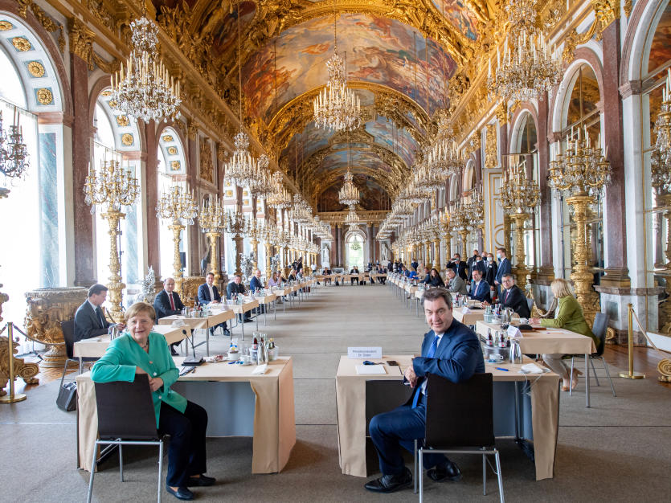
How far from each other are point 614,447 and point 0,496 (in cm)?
461

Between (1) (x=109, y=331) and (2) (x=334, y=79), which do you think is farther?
(2) (x=334, y=79)

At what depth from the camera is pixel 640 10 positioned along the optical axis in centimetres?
745

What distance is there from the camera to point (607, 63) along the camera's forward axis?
8331mm

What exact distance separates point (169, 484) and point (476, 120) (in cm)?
1660

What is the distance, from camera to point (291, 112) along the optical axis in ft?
84.4

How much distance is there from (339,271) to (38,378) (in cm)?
3406

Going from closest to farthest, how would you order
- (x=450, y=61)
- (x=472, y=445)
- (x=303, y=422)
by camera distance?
1. (x=472, y=445)
2. (x=303, y=422)
3. (x=450, y=61)

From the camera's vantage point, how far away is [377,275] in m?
31.1

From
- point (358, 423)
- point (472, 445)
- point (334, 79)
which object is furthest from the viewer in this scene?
point (334, 79)

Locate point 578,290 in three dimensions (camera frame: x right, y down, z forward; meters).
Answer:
(4.05, 0.65, 8.32)

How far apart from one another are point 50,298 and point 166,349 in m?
4.94

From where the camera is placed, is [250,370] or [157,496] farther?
[250,370]

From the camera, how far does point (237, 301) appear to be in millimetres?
9790

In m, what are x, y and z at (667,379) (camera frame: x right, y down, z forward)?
(3.87, 1.50, 5.84)

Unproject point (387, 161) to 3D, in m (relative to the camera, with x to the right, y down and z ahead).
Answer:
(3.91, -6.79, 36.94)

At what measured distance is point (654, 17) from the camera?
24.2 ft

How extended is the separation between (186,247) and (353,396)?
12.1 m

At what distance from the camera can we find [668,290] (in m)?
7.60

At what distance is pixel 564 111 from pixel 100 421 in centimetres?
1058

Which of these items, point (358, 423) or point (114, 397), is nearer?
point (114, 397)

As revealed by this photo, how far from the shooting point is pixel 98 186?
8145 mm

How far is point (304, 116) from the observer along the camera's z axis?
2729 cm
